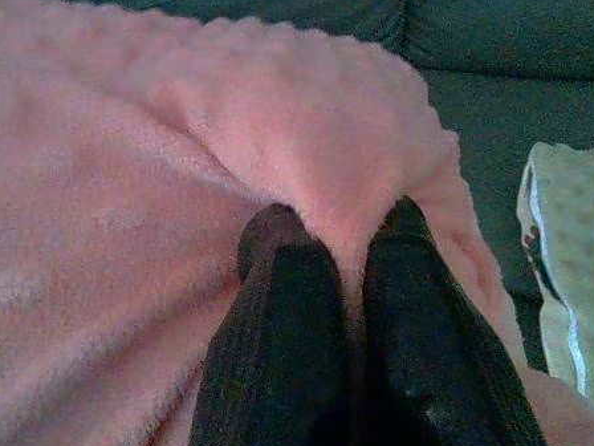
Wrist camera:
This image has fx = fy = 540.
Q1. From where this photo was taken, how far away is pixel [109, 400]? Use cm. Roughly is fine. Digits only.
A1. 8

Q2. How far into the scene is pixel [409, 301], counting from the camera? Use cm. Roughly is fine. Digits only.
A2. 7

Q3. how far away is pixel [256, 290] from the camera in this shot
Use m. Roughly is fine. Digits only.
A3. 0.07

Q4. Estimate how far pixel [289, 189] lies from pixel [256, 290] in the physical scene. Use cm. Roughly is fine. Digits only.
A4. 2

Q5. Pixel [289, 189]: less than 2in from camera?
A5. No.

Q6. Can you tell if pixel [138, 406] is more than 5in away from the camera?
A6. No.

